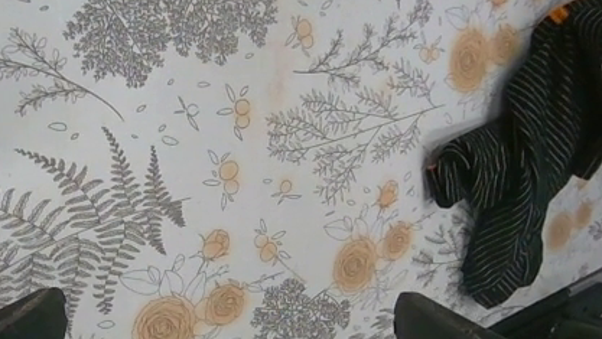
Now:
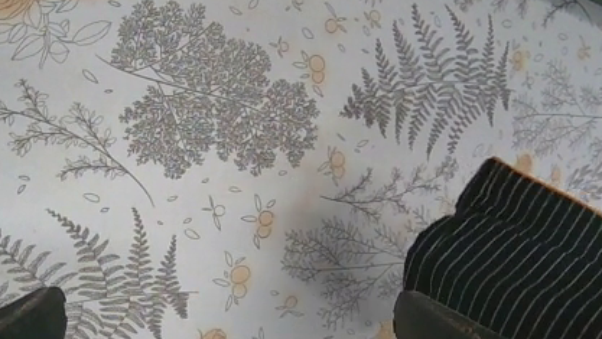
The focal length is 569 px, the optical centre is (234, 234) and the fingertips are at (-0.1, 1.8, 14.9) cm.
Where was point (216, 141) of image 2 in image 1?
[172, 37]
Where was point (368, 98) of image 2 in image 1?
out of view
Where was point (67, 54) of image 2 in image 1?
out of view
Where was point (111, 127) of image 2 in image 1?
[58, 47]
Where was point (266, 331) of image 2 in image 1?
[267, 220]
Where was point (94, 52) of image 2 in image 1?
out of view
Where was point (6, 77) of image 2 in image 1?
out of view
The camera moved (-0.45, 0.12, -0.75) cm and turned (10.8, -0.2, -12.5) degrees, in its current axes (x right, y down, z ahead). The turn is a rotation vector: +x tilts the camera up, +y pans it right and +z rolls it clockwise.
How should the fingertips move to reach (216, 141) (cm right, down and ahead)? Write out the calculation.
Same point in image 1: (172, 37)
Lens distortion: small
Without the rotation = (172, 37) rotated by (-10.8, 0.2, 12.5) degrees = (208, 142)
Shift in x = 208 - 216 = -8 px, too small to triangulate
Depth ≈ 31.2 cm
Right of the camera = (x - centre x) × depth / focal length = (216 - 234) × 31.2 / 569 = -1.0 cm
Down from the camera = (y - centre y) × depth / focal length = (141 - 234) × 31.2 / 569 = -5.1 cm
From the fingertips = (right, down, depth) - fingertips = (-1.0, -5.1, 31.2) - (-0.1, 1.8, 14.9) = (-0.9, -6.9, 16.3) cm
Between the fingers? no
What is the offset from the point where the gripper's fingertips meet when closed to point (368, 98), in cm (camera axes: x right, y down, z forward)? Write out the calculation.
Same point in image 1: out of view, so can't triangulate
Depth ≈ 35.6 cm
Right of the camera = (x - centre x) × depth / focal length = (368 - 234) × 35.6 / 569 = 8.4 cm
Down from the camera = (y - centre y) × depth / focal length = (98 - 234) × 35.6 / 569 = -8.5 cm
From the fingertips = (right, down, depth) - fingertips = (8.4, -8.5, 35.6) - (-0.1, 1.8, 14.9) = (8.5, -10.3, 20.7) cm
Between the fingers? no
